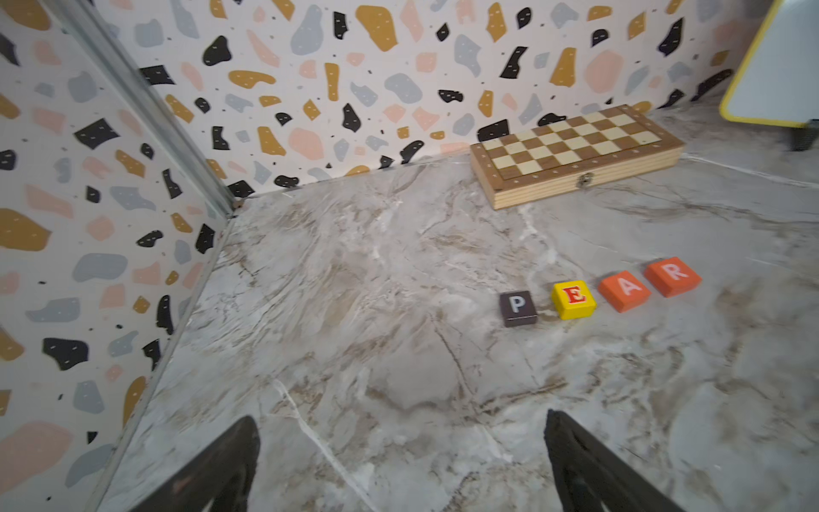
What forward distance along the tool axis separates the fingertips from the dark block at (518, 312)? Answer: approximately 170 mm
to reach the dark block at (518, 312) do the jaws go right? Reply YES or NO. Answer: YES
